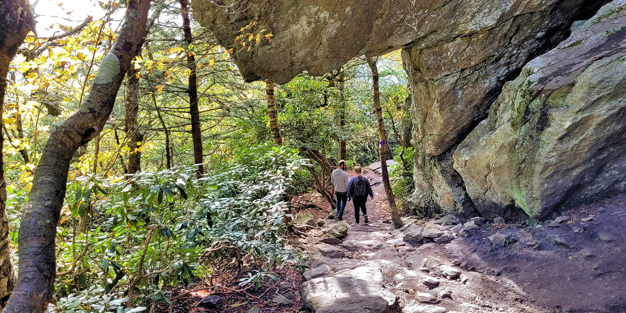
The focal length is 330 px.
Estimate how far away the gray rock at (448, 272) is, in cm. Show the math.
Opposite edges: (438, 267), (460, 273)
Actual span: about 36.0 cm
Span in pixels = sqrt((460 - 438)^2 + (273 - 267)^2) = 23 px
Depth = focal length * actual span / span in pixels = 330 * 36.0 / 23 = 516.5 cm
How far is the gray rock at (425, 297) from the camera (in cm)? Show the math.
Opposite edges: (415, 297), (438, 299)
Actual span: about 29.1 cm
Span in pixels = sqrt((438 - 415)^2 + (299 - 297)^2) = 23 px
Depth = focal length * actual span / span in pixels = 330 * 29.1 / 23 = 417.5 cm
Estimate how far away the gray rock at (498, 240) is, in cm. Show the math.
Opposite edges: (488, 237), (507, 237)
Actual span: about 32.8 cm
Span in pixels = 507 - 488 = 19 px
Depth = focal length * actual span / span in pixels = 330 * 32.8 / 19 = 569.7 cm
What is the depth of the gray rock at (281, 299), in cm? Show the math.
Opposite edges: (275, 296), (289, 304)
Actual span: about 20.9 cm
Span in pixels = sqrt((289 - 275)^2 + (304 - 296)^2) = 16 px
Depth = focal length * actual span / span in pixels = 330 * 20.9 / 16 = 431.1 cm
